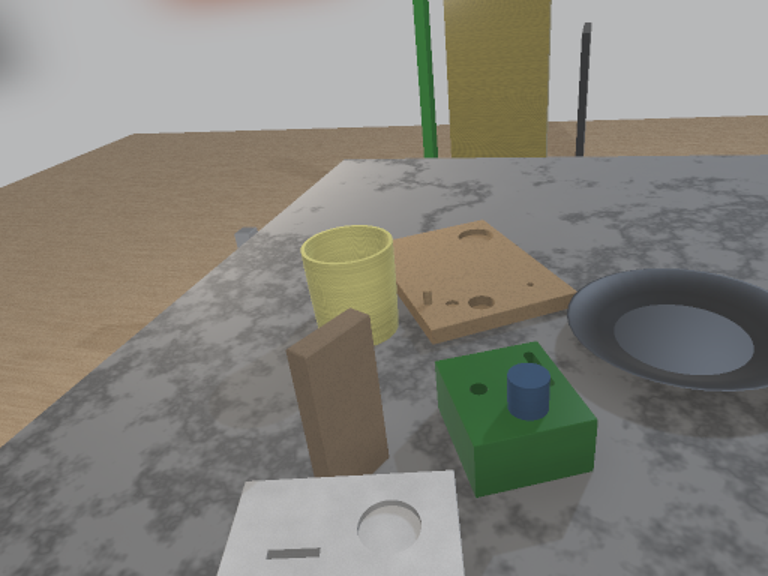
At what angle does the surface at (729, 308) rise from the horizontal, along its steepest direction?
23°.
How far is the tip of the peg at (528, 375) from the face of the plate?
26 mm.
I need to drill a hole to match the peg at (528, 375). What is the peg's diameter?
27 mm.
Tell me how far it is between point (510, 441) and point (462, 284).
257 mm.
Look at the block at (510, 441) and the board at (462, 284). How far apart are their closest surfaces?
86 mm.
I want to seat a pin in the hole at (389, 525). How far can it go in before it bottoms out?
4 mm.
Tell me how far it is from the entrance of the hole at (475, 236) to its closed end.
8 mm.
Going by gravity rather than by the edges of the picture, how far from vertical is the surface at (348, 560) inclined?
90°.
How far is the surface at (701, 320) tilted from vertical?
90°.
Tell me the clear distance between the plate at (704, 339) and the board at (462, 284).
7 mm.
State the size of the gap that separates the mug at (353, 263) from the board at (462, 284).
15 mm.
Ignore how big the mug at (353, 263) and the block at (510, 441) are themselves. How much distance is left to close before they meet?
105 mm.
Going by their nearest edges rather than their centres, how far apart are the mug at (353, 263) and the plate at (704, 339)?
155 mm.
